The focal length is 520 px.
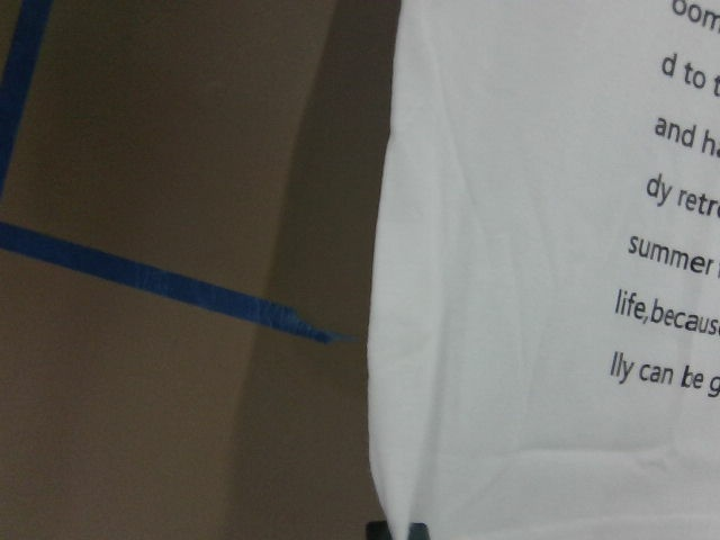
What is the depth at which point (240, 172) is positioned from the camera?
0.641 ft

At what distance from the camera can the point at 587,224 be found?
0.631 ft

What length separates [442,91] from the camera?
0.577ft

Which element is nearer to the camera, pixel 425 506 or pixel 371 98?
pixel 425 506

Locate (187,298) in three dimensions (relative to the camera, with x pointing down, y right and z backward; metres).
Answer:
(0.010, -0.065, -0.196)

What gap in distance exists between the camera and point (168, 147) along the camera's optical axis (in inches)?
7.60

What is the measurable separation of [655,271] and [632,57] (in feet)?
0.263

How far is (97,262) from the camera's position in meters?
0.193

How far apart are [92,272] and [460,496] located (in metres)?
0.155

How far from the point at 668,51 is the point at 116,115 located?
20.6cm

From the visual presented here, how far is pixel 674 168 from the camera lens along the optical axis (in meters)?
0.199

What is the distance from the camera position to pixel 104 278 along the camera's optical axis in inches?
7.63

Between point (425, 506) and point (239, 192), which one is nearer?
point (425, 506)

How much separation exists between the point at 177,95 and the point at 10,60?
60 millimetres

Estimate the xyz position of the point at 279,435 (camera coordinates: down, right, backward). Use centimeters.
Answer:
(6.3, -3.1, -20.1)

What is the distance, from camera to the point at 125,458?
0.197 metres

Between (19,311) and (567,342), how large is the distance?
0.202 metres

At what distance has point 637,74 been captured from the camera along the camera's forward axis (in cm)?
19.4

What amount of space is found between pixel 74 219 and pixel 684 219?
23.0 centimetres

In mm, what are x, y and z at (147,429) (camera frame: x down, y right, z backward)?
(59, -80, -197)
